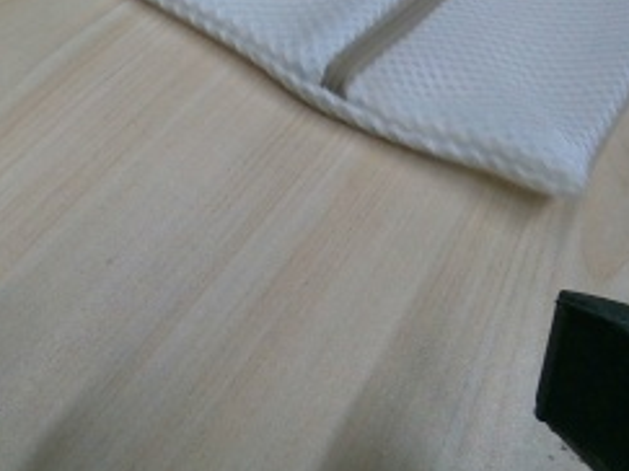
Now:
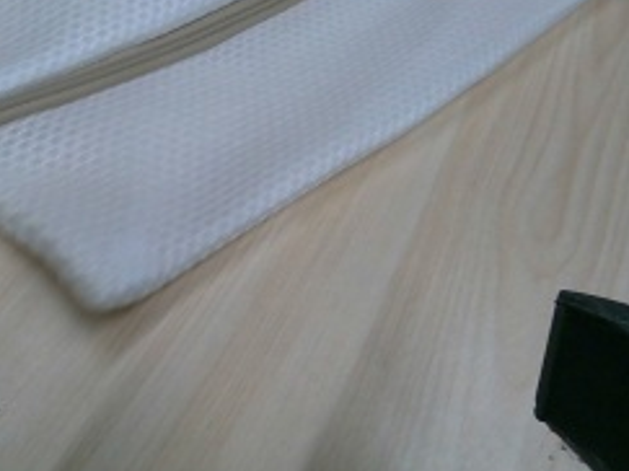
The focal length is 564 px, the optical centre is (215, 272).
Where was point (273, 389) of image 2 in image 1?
[364, 259]
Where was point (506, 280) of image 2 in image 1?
[593, 186]
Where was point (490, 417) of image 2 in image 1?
hidden
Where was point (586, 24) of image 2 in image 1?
out of view
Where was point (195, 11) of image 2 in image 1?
out of view
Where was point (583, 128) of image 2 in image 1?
out of view
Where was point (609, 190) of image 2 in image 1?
out of view
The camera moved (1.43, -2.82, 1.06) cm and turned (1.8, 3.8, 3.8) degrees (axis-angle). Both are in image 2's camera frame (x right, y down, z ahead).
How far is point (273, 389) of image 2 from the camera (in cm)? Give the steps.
Same point in image 1: (364, 259)
Lens distortion: small
With the camera's turn undone = (364, 259) rotated by (-1.8, -3.8, -3.8) degrees = (324, 268)
Shift in y = 268 - 389 = -121 px
Pixels from centre = 268 - 272 = -4 px
Depth = (focal length * move down - pixels from centre * move ahead) / shift = (564 * (-2.82) - (-4) * 1.06) / (-121) = (-1590.48 - (-4.24)) / (-121) = -1586.24 / (-121) = 13.1 cm
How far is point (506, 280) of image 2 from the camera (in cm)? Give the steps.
Same point in image 1: (593, 186)
Lens distortion: small
With the camera's turn undone = (593, 186) rotated by (-1.8, -3.8, -3.8) degrees = (534, 185)
Shift in y = 185 - 280 = -95 px
Pixels from centre = 185 - 272 = -87 px
Depth = (focal length * move down - pixels from centre * move ahead) / shift = (564 * (-2.82) - (-87) * 1.06) / (-95) = (-1590.48 - (-92.22)) / (-95) = -1498.26 / (-95) = 15.8 cm
